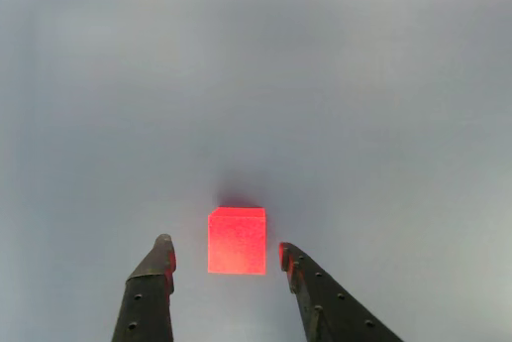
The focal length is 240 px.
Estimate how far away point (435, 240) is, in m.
0.173
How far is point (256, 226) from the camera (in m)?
0.136
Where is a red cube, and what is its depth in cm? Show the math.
Position in the image: (237, 241)
Opposite edges: (208, 240), (264, 240)
Size in the image = 264 - 208 = 56 px
Physical size ≈ 3.1 cm
Depth = focal length × physical size / size in the image = 240 × 3.1 / 56 = 13.3 cm
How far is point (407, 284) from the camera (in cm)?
17.5
